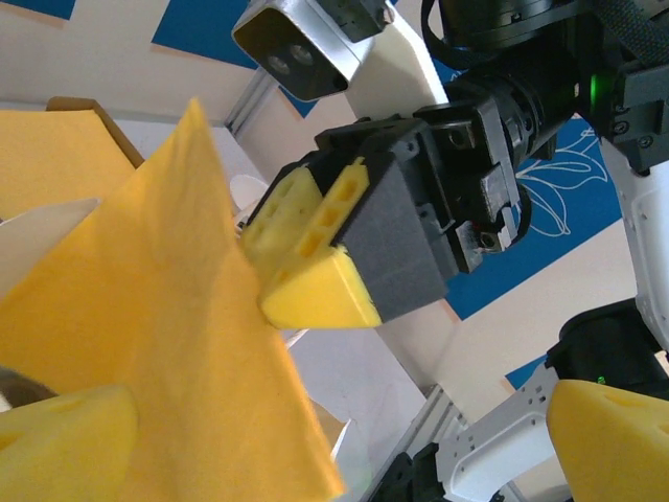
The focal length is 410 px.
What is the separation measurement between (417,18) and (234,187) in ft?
1.513

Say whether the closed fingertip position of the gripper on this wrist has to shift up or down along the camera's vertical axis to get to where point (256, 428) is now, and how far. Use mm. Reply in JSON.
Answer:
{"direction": "down", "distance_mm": 30}

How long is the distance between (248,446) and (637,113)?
0.716ft

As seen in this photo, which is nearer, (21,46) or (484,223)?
(484,223)

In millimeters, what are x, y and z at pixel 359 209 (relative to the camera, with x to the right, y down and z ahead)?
(8, -13, 130)

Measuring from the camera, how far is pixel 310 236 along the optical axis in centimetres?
14.1

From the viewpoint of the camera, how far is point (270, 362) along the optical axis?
154mm

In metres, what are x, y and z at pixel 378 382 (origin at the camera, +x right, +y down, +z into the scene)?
(0.076, 0.229, 0.714)

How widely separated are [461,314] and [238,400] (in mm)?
688

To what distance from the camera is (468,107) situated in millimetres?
141

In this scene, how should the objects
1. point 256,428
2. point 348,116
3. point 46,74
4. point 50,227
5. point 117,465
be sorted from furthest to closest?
point 348,116, point 46,74, point 50,227, point 256,428, point 117,465

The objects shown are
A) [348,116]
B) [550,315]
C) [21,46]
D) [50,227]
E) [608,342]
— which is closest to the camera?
[50,227]

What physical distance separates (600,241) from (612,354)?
1.226 feet

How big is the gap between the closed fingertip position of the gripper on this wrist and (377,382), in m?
0.652

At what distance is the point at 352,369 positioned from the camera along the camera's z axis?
2.269 feet

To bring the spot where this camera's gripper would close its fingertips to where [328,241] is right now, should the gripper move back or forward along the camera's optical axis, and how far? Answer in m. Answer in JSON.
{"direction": "forward", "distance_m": 0.039}

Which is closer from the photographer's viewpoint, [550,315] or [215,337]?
[215,337]

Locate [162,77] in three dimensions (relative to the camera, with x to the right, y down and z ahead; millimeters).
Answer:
(-311, -311, 736)

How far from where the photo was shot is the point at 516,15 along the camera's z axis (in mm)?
175

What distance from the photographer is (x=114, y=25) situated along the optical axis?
1.972 feet

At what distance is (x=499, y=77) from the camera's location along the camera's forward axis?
19.2 centimetres

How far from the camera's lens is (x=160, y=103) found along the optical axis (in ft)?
2.567

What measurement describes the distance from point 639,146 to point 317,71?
16.1 cm

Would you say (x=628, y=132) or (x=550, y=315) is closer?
(x=628, y=132)

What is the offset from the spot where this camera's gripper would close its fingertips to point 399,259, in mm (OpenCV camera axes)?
(20, -32, 45)

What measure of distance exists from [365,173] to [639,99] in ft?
0.446

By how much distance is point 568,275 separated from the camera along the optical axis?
671mm
